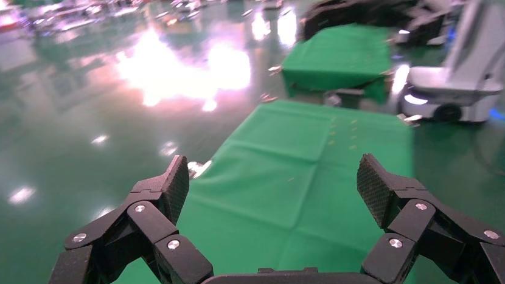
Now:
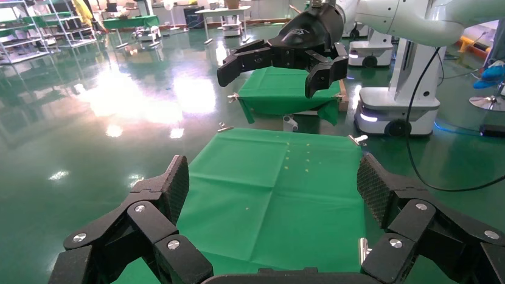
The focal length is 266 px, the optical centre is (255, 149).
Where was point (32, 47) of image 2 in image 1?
[79, 15]
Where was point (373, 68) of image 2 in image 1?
[425, 46]
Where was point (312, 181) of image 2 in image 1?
[358, 158]
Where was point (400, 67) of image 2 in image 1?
[457, 46]
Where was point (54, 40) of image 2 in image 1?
[99, 8]
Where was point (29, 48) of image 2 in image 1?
[77, 16]
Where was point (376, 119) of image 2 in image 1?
[424, 102]
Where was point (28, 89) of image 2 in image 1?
[75, 56]
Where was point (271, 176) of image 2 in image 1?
[315, 150]
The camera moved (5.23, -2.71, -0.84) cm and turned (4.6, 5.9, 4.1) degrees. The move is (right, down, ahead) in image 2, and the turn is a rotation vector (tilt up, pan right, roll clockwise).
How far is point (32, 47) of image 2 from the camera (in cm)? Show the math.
In image 1: (79, 15)
Lens distortion: small
With the camera's turn undone = (79, 15) rotated by (-4.6, -5.9, -4.1) degrees = (35, 46)
Parallax in x = 35 - 32 = 3 px, too small to triangulate
Depth by eye ~ 525.9 cm
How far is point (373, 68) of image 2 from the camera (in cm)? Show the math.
In image 1: (425, 46)
Lens distortion: small
With the camera's turn undone = (425, 46) rotated by (-4.6, -5.9, -4.1) degrees = (378, 65)
Parallax in x = 378 - 373 = 5 px, too small to triangulate
Depth by eye ~ 355.7 cm
